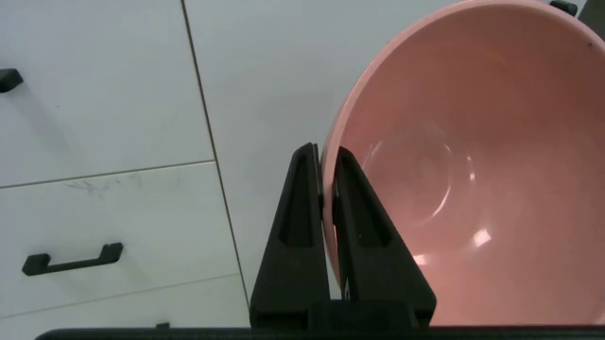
<question>Guess how far the spot at pixel (572, 301) is from the lens.</question>
<answer>0.133 meters</answer>
<question>Which one's nearer, the pink bowl at (464, 161) or the spot at pixel (451, 34)?</question>
<answer>the spot at pixel (451, 34)</answer>
<question>Distance from camera to the spot at pixel (79, 166) minus distance to the spot at pixel (130, 59): what is it?</question>
<answer>0.051 meters</answer>
<question>Estimate how far the pink bowl at (464, 161) lies from the spot at pixel (130, 59) in the physical scene.</question>
<answer>0.253 meters</answer>
<question>How far is the spot at pixel (385, 21) from where the picture was taken?</question>
<answer>0.264 meters</answer>
<question>camera to the spot at pixel (52, 80) distance pls</question>
<answer>0.247 meters</answer>
